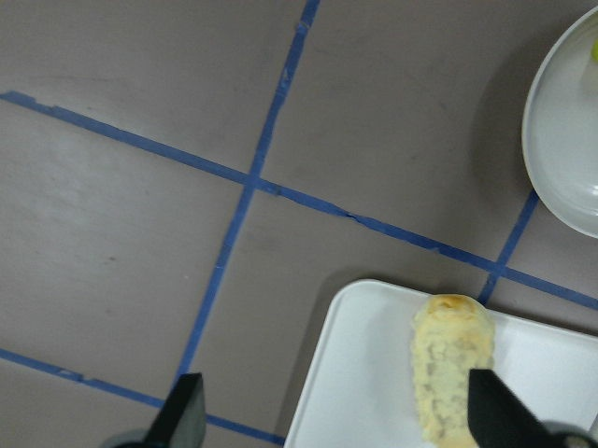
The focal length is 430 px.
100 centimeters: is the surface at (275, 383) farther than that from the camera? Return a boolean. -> false
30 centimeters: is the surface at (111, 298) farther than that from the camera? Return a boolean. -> true
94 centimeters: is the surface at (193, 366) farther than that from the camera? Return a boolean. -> false
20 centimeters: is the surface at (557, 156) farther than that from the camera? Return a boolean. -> true
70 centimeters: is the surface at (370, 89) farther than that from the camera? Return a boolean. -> false
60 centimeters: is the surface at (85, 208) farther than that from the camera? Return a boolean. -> false
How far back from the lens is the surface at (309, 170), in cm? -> 37.0 centimeters
